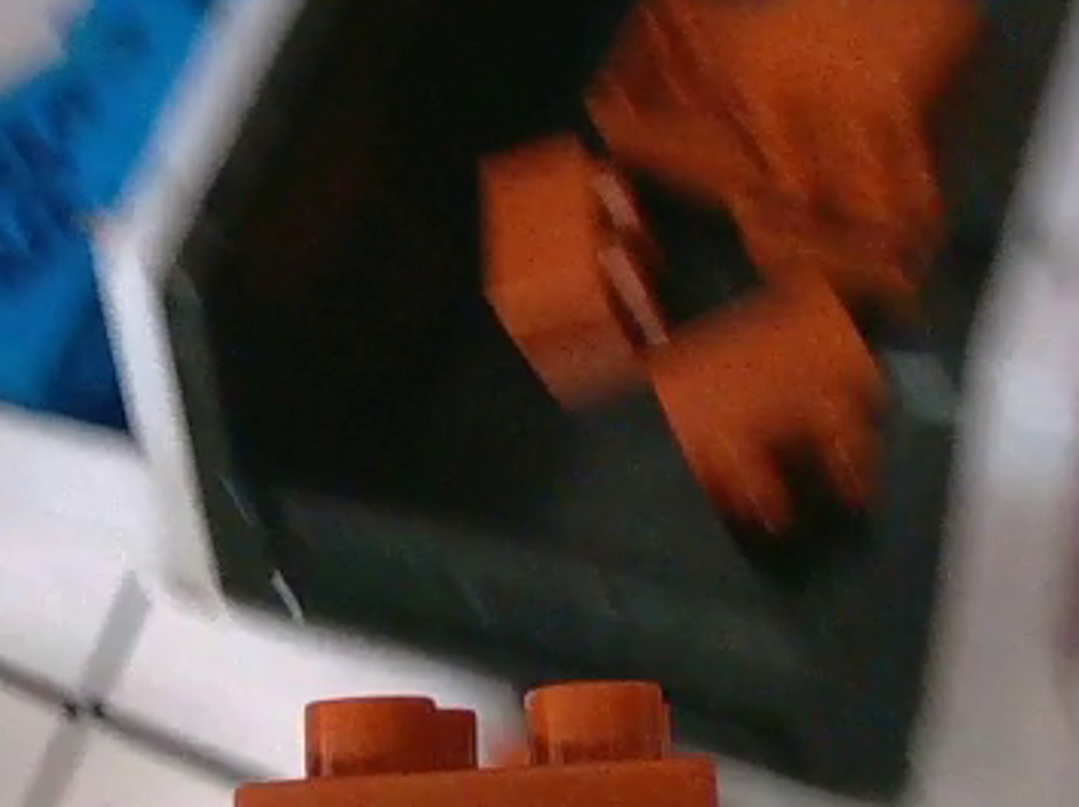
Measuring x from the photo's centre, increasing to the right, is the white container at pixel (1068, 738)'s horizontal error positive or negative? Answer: Positive
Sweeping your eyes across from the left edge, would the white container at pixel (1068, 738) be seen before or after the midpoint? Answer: After
